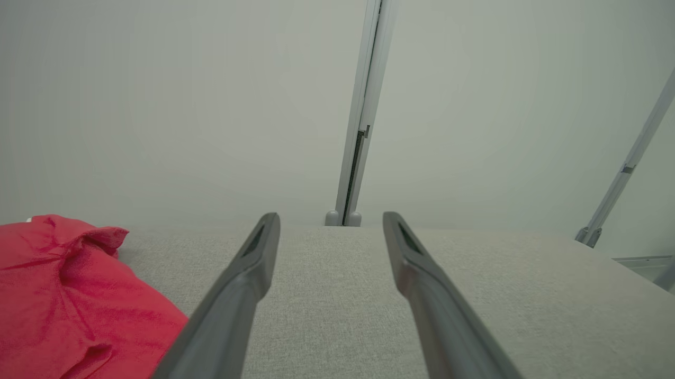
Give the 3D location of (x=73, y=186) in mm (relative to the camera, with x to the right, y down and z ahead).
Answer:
(-669, -8, 633)

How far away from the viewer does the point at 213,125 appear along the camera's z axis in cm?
63.8

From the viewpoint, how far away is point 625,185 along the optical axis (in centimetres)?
94.3

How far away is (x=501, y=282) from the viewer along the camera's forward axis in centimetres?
35.3

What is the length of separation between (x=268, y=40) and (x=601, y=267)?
808 millimetres

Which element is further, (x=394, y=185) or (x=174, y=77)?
(x=394, y=185)

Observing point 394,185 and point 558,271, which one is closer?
point 558,271

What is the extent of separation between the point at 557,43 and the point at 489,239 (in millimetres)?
615

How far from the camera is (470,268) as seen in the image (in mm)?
376

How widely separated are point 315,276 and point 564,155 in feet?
3.19

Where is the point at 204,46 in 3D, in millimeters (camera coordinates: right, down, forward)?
(-292, -312, 572)

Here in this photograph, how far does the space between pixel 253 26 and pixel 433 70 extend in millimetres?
443

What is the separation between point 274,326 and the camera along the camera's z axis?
0.792ft

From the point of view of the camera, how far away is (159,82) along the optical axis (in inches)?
22.90

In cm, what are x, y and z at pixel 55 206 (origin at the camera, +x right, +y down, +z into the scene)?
(-73.5, 4.4, 64.3)

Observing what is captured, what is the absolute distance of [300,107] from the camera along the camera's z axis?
0.66 m

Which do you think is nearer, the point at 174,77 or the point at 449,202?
the point at 174,77

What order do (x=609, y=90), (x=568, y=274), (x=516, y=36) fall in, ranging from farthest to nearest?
(x=609, y=90)
(x=516, y=36)
(x=568, y=274)

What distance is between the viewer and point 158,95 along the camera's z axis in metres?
0.59

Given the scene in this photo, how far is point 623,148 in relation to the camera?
883 millimetres

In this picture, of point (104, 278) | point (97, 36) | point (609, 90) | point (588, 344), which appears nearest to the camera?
point (104, 278)

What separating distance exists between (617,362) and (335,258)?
1.086 feet

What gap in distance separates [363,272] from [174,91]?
1.919ft
